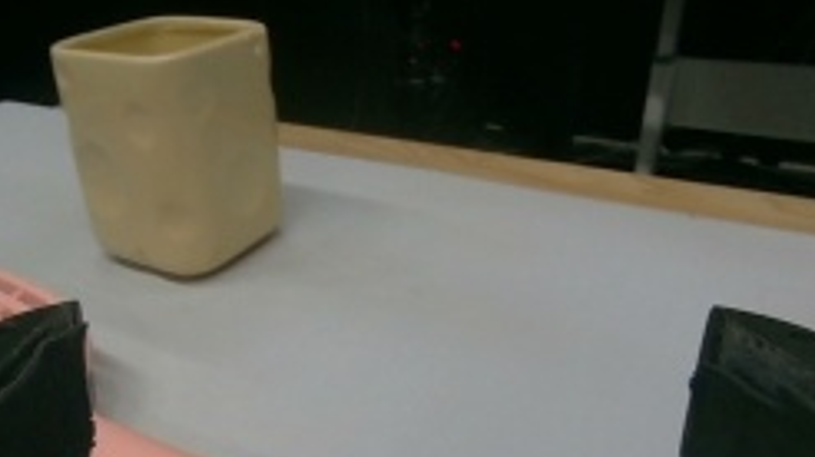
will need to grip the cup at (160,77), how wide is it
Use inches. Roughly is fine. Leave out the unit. 4
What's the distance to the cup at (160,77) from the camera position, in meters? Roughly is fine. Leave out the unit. 0.30
